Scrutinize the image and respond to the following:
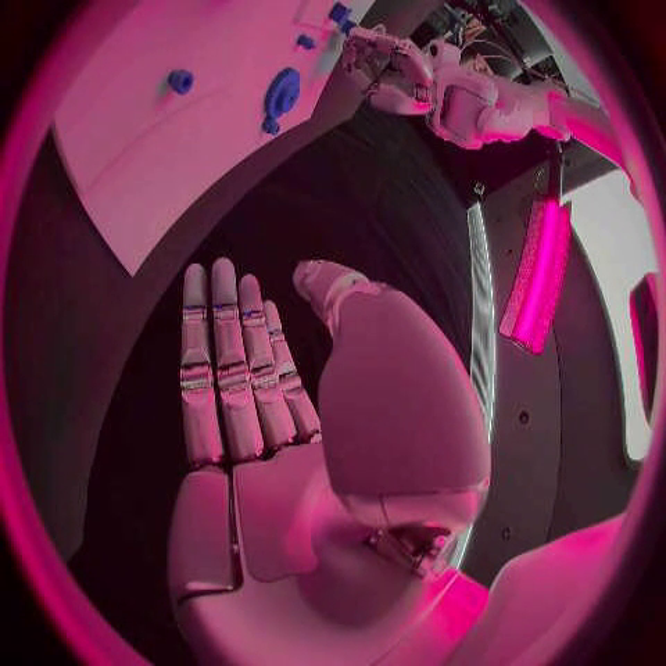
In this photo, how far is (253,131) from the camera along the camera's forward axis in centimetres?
18.5

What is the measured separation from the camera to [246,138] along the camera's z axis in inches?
7.23
